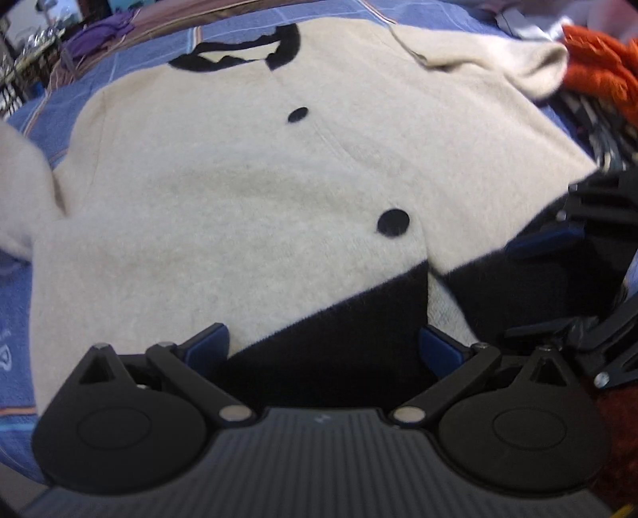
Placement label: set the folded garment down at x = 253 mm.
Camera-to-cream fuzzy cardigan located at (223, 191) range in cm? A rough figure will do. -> Maybe 17 cm.
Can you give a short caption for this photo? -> Cream and black cardigan laid out before a gripper
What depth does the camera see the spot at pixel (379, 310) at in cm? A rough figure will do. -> It's roughly 14 cm from the lens.
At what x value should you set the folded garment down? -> 253 mm
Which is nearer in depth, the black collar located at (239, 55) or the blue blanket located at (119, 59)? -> The black collar is closer.
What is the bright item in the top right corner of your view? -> Folded orange fabric
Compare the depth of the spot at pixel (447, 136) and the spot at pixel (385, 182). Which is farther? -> The spot at pixel (447, 136) is the more distant one.
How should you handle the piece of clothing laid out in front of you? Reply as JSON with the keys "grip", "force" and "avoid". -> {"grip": "pinch a fold of the fabric", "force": "gentle", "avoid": "pulling on the buttons"}
